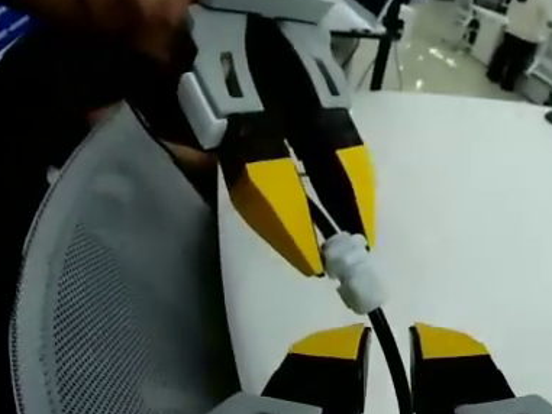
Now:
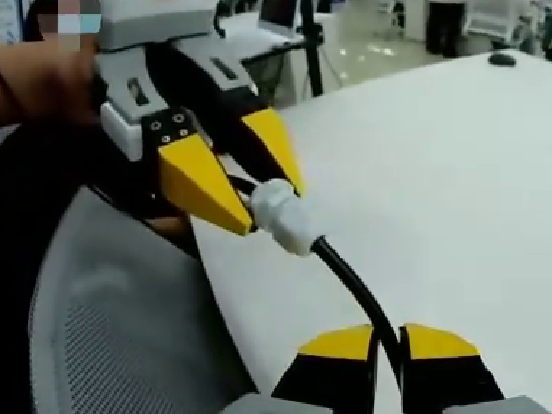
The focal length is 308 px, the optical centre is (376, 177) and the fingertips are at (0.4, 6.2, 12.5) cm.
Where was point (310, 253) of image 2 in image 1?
[365, 315]
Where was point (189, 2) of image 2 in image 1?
out of view
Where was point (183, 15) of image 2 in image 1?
out of view
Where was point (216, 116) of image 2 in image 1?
[309, 135]
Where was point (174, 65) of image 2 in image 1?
[275, 53]
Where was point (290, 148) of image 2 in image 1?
[372, 197]
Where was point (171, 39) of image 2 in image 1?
[279, 19]
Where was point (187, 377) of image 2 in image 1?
[170, 324]
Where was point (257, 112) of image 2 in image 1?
[352, 147]
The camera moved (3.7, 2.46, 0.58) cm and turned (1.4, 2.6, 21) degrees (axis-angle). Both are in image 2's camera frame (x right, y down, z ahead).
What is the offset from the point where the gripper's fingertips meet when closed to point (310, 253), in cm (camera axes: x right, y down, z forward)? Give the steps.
In image 1: (365, 315)
Lens distortion: small
Without the rotation = (365, 315) rotated by (-1.4, -2.6, -21) degrees = (403, 321)
Parallax in x = 403 - 310 = 93 px
Pixels from centre = 403 - 376 = 27 px
Depth = (focal length × move right - pixels from centre × move ahead) / parallax = (308 × 3.7 - 27 × 0.58) / 93 = (1139.6 - 15.66) / 93 = 1123.94 / 93 = 12.1 cm
Right of the camera ≈ -2.7 cm
Down from the camera ≈ 3.1 cm
Offset = (right, down, depth) - fingertips = (-2.7, 3.1, 12.1) - (0.4, 6.2, 12.5) = (-3.1, -3.1, -0.4) cm
Would the fingertips close on that exact spot? no
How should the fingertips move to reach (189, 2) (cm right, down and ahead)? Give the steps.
In image 1: out of view, so can't triangulate
Depth by eye ≈ 13.1 cm
Right of the camera ≈ -10.8 cm
Down from the camera ≈ -10.2 cm
Offset = (right, down, depth) - fingertips = (-10.8, -10.2, 13.1) - (0.4, 6.2, 12.5) = (-11.2, -16.4, 0.6) cm
Would the fingertips close on that exact spot? no
